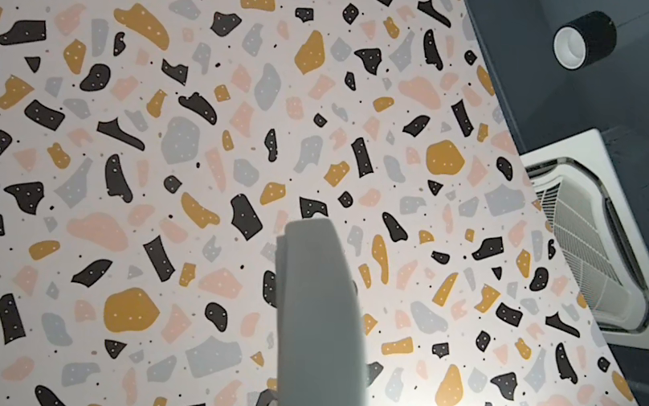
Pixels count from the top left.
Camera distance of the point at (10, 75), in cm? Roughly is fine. From the lens, the point at (10, 75) is about 66 centimeters away.
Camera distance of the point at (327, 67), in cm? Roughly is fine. From the lens, the point at (327, 67) is about 80 centimeters away.
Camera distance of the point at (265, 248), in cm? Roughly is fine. From the lens, the point at (265, 248) is about 75 centimeters away.
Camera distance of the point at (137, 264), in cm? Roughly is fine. From the lens, the point at (137, 264) is about 69 centimeters away.
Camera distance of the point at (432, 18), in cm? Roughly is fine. From the lens, the point at (432, 18) is about 85 centimeters away.
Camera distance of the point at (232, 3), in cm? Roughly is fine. From the lens, the point at (232, 3) is about 76 centimeters away.
